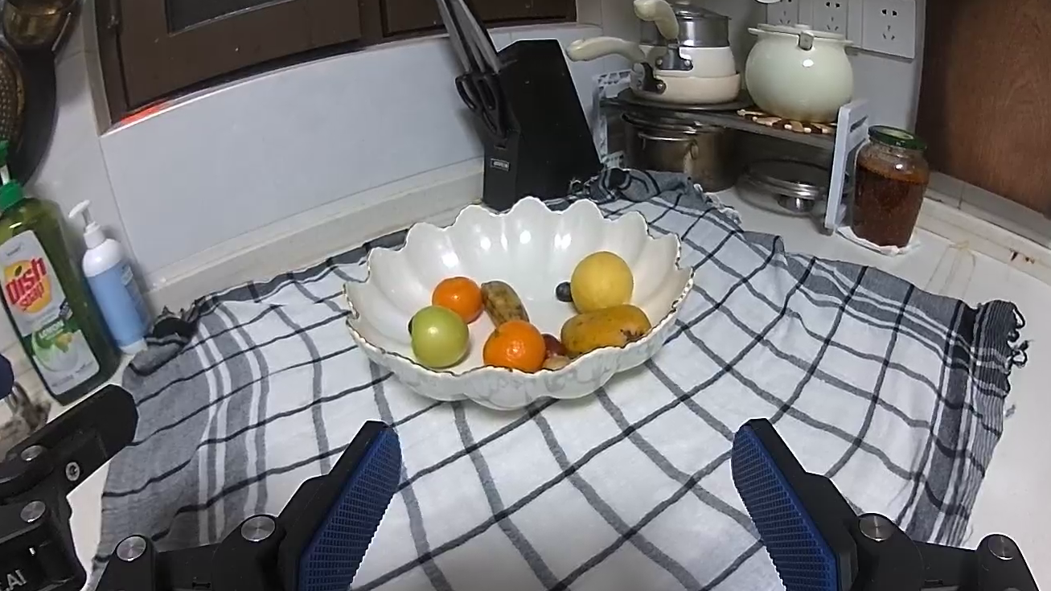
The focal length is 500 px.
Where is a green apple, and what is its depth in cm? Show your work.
Location: (439, 333)
Opposite edges: (411, 336), (469, 336)
Size in the image = 469 - 411 = 58 px
Actual size ≈ 4.5 cm
Depth = focal length × actual size / size in the image = 500 × 4.5 / 58 = 38.8 cm
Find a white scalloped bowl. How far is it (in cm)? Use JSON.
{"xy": [533, 246], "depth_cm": 51.5}
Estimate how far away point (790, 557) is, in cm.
7.5
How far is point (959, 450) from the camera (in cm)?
26.0
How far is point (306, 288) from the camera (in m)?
0.523
